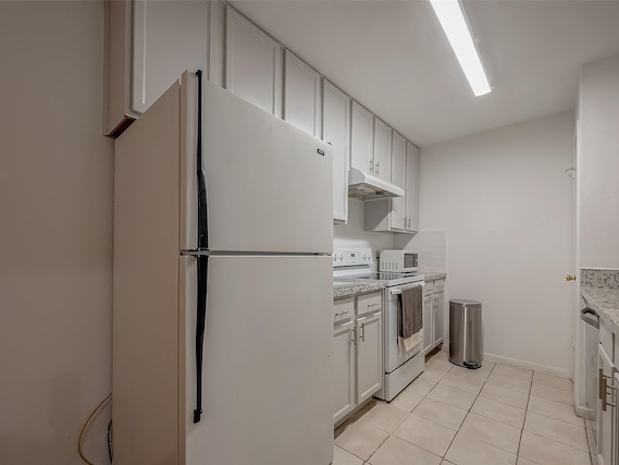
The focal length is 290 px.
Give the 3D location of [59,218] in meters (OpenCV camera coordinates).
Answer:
(-1.11, -0.06, 1.25)

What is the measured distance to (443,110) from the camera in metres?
2.80

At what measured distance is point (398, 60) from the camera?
6.77ft

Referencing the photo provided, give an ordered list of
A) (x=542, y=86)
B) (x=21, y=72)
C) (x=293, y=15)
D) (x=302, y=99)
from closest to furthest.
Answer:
(x=21, y=72), (x=293, y=15), (x=302, y=99), (x=542, y=86)

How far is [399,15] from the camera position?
167 centimetres

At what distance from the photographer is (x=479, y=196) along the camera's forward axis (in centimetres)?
331

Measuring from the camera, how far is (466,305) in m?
3.02

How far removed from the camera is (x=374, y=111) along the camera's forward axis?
2829mm

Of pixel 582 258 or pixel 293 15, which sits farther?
pixel 582 258

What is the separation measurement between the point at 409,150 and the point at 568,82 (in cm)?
150

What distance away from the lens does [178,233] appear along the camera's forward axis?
2.88 feet

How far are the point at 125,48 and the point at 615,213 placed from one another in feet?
9.80

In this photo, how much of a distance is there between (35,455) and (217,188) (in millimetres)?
1364

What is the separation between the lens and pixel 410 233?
3767mm

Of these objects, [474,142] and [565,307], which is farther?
[474,142]

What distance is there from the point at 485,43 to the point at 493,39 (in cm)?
4

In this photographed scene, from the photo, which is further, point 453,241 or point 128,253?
point 453,241

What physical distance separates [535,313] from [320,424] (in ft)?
9.01

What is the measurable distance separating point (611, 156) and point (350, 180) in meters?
1.76

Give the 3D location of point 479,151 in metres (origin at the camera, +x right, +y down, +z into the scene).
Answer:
(1.94, -0.92, 3.34)

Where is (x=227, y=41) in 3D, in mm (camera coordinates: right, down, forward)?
(-447, -1037, 1559)

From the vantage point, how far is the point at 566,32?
181 centimetres

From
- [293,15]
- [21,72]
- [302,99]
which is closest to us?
[21,72]
